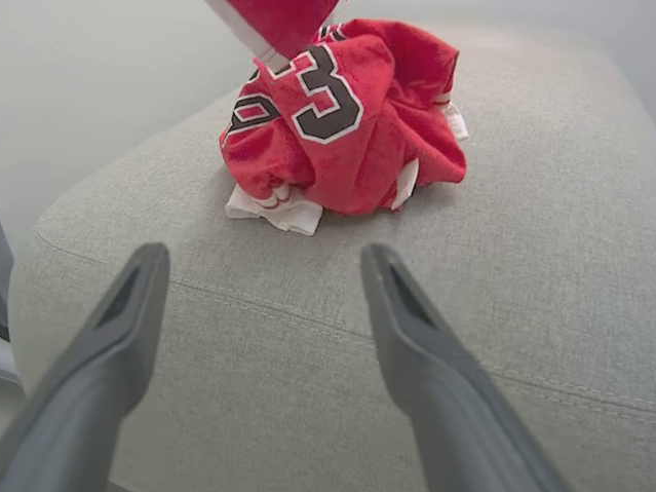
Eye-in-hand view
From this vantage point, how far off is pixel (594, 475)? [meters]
Its depth is about 0.262 meters.

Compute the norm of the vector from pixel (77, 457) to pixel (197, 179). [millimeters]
About 358 millimeters, straight-line.

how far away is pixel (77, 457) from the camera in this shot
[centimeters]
Around 6.4 centimeters.

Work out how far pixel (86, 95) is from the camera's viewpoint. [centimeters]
Estimated at 73.4 centimeters.

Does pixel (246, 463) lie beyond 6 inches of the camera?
Yes

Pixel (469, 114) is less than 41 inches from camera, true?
Yes

